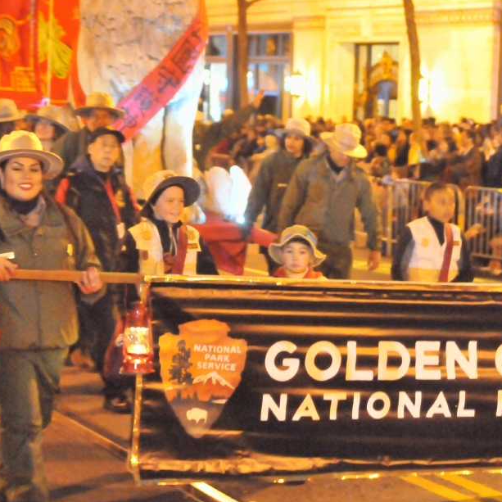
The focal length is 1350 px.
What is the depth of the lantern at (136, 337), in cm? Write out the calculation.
Opposite edges: (139, 301), (139, 374)
True size ≈ 33.2 cm
Size in pixels = 374 - 301 = 73 px
Distance from the camera = focal length · true size / size in pixels = 1350 · 33.2 / 73 = 614.0 cm
